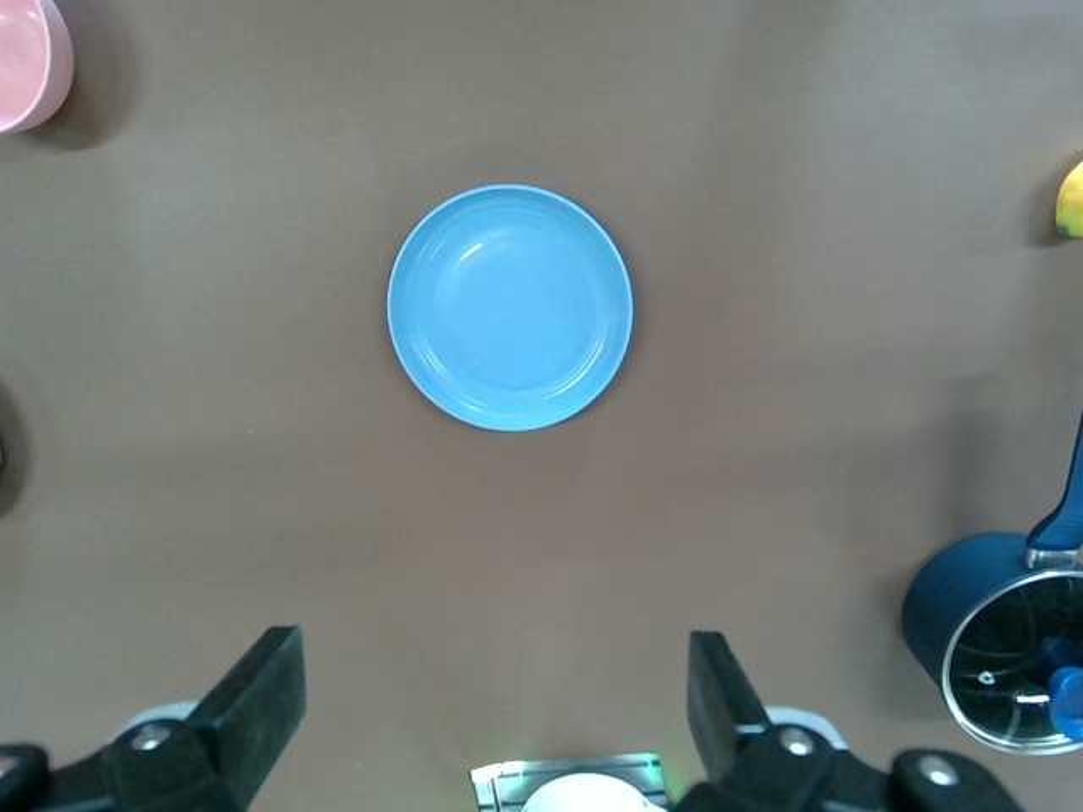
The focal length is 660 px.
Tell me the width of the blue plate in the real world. 20.2 cm.
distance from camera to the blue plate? 55.0 cm.
